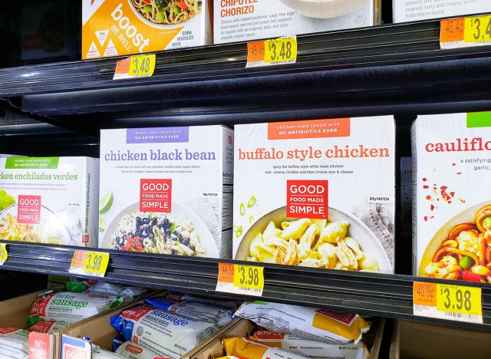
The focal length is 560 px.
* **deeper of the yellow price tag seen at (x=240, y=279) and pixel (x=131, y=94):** Pixel (x=131, y=94).
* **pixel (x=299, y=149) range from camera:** 59.0 centimetres.
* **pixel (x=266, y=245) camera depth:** 59.5 centimetres.
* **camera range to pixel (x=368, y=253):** 56.0 centimetres.
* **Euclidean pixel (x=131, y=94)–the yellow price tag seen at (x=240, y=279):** 31.8 centimetres.
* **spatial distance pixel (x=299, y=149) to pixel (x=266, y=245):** 10.9 centimetres.
